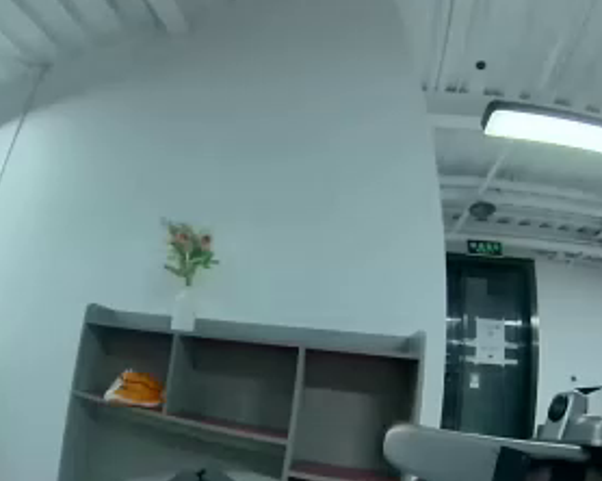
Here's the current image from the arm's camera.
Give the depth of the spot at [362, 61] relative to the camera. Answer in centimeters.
Around 119.5 centimeters.
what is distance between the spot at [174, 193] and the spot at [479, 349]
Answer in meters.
Around 3.327 meters.
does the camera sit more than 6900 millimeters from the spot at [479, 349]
No.
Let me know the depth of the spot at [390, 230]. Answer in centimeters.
Around 92.7 centimeters.
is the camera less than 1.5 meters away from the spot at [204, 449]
Yes.
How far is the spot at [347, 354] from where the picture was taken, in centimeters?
Around 78.5 centimeters.
